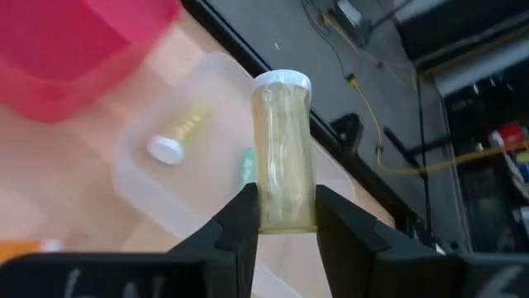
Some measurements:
Determine whether the pale yellow bottle seen at <284, 149> or the red bin seen at <74, 50> is closer to the camera.
=> The pale yellow bottle, it seems.
Is the pale yellow bottle seen at <284, 149> small enough across to fit a 6 cm opening?
=> Yes.
How long would the pale yellow bottle seen at <284, 149> be if I held it up to a ruler? A rough figure will do.
=> That's around 8 cm.
Based on this photo, what's the distance between the pale yellow bottle seen at <284, 149> and the red bin seen at <74, 50>? A rough figure will do.
=> It's about 21 cm.
